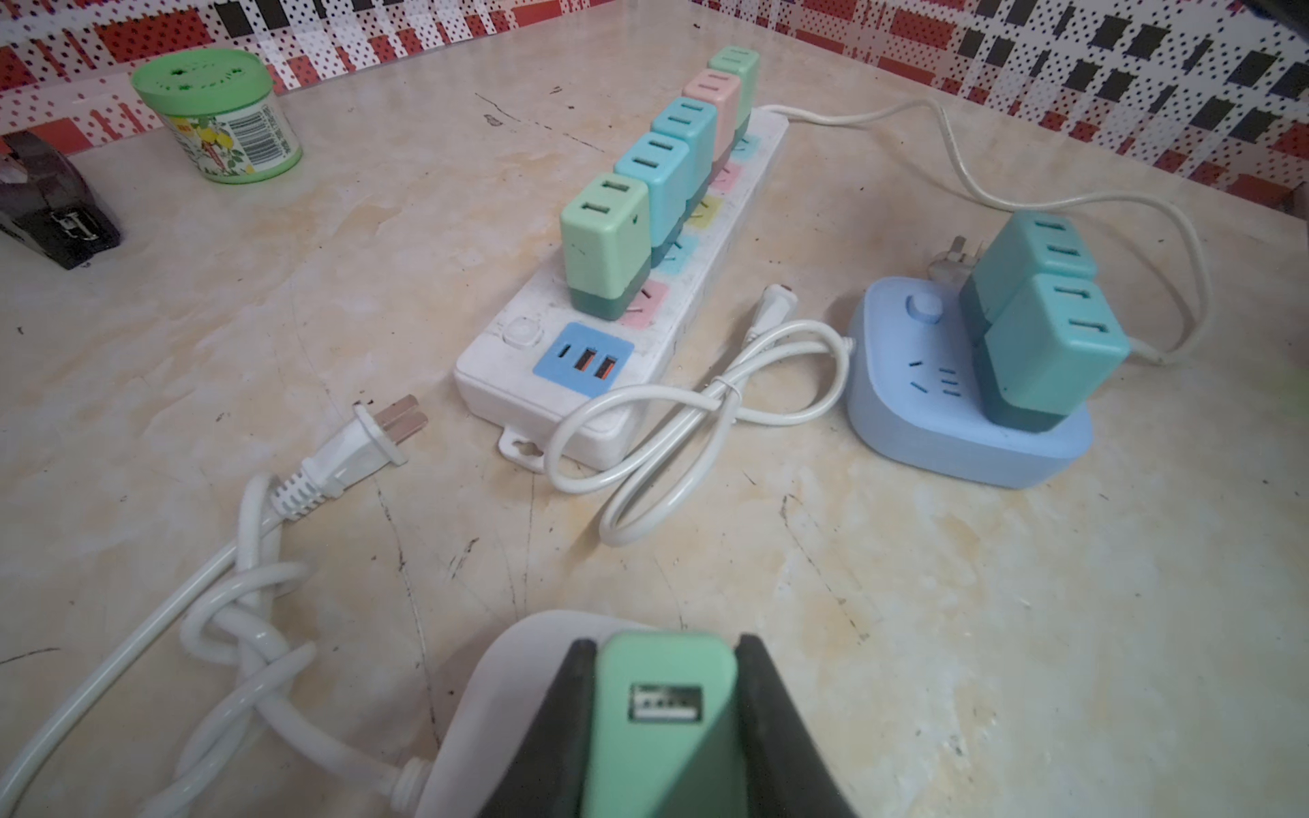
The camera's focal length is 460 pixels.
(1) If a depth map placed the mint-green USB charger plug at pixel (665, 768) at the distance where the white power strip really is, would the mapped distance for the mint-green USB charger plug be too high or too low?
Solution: too high
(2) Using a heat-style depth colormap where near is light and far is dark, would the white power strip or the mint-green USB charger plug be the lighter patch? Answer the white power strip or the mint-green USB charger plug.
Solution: the mint-green USB charger plug
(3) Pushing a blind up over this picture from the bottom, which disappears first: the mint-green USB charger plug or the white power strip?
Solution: the mint-green USB charger plug
